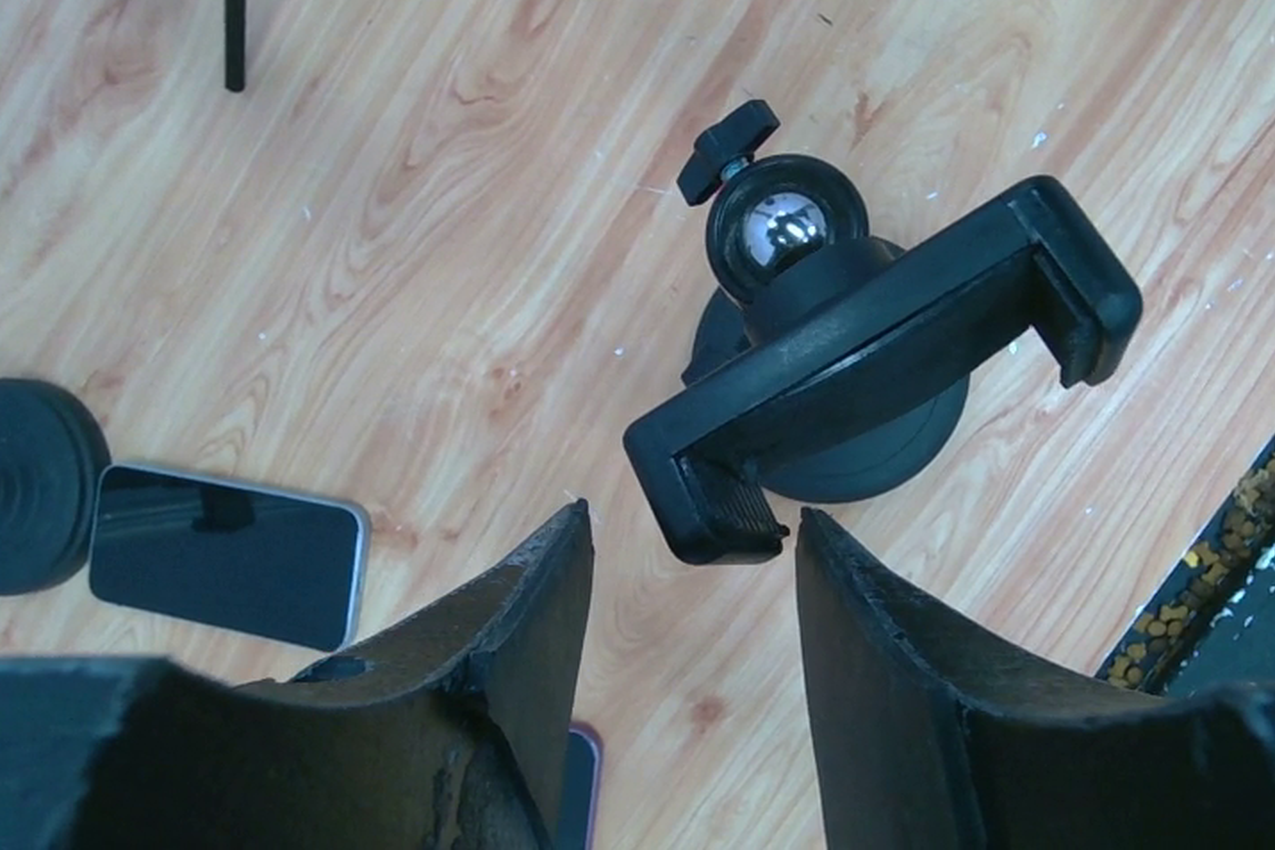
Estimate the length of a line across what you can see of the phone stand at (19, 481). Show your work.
Physical span ≈ 10.8 cm
Opposite edges: (19, 380), (19, 592)
Span in the image = 592 - 380 = 212 px
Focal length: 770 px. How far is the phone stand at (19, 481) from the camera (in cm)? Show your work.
Depth = focal length × physical span / span in the image = 770 × 10.8 / 212 = 39.2 cm
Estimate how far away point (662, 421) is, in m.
0.12
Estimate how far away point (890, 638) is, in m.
0.09
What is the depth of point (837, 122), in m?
0.33
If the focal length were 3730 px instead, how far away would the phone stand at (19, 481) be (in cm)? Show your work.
Depth = focal length × physical span / span in the image = 3730 × 10.8 / 212 = 190.0 cm
